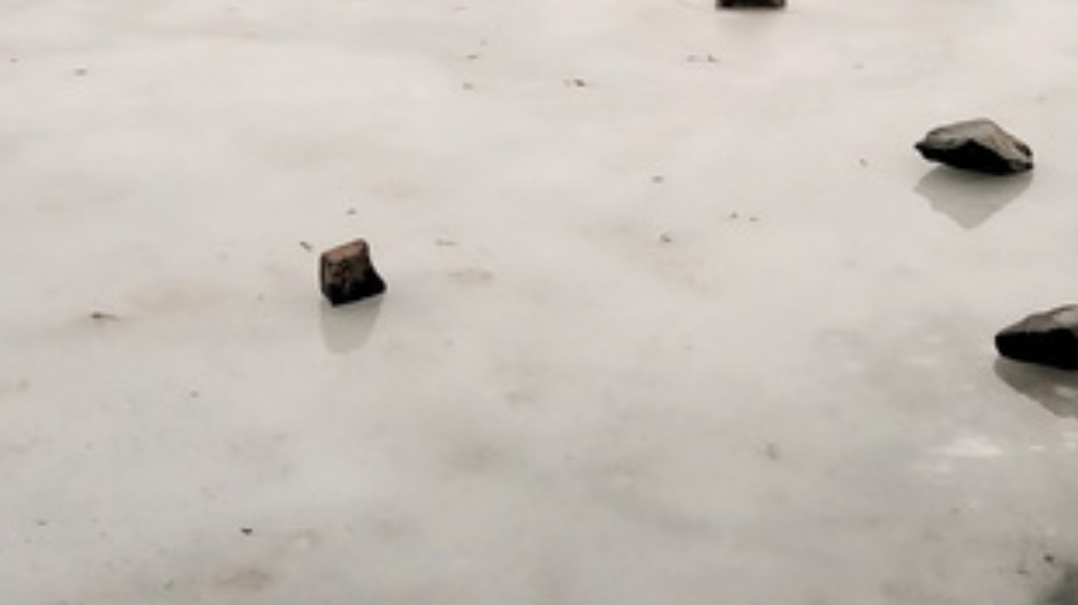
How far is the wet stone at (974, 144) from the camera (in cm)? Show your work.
Edges: (914, 143), (1033, 152)
True size ≈ 30.7 cm
Size in pixels = √((1033 − 914)² + (152 − 143)²) = 119 px
Focal length ≈ 1850 px
Distance from the camera = focal length × true size / size in pixels = 1850 × 30.7 / 119 = 477.3 cm
